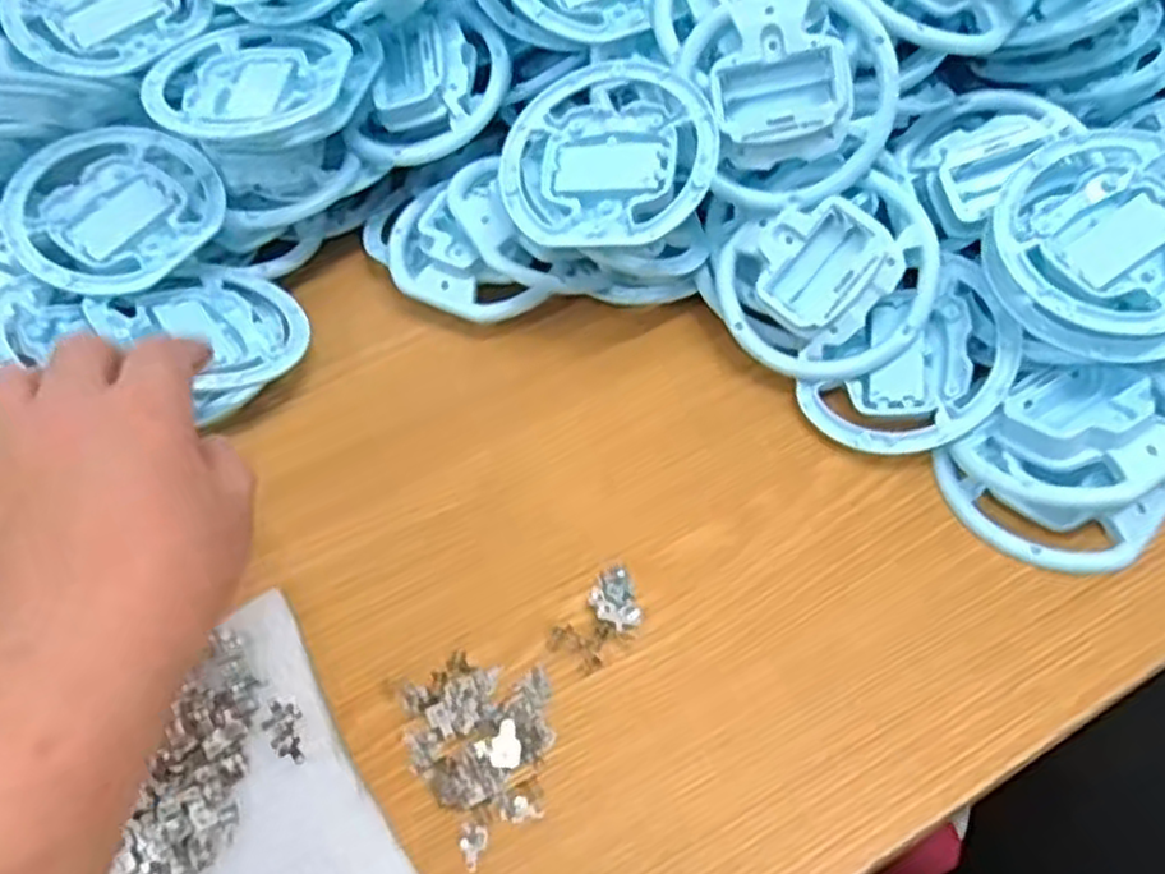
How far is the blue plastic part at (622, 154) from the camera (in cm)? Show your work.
Edge pixels: (501, 153), (719, 153)
Physical span ≈ 10.8 cm
Apparent span = 719 - 501 = 218 px
Focal length ≈ 940 px
Depth = focal length × physical span / apparent span = 940 × 10.8 / 218 = 46.6 cm
